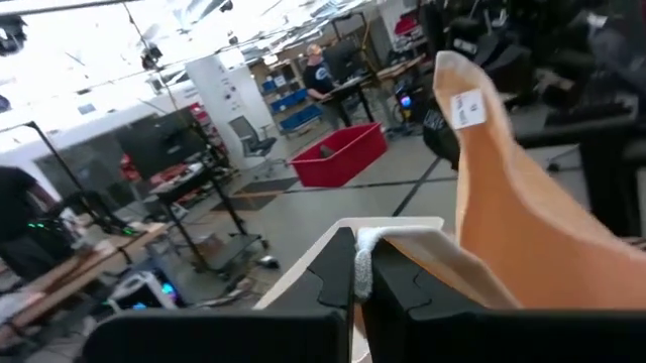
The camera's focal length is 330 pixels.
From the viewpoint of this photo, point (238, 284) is 2.7 m away.
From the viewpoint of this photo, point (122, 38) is 4.4 m away.
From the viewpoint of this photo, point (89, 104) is 4.2 m away.
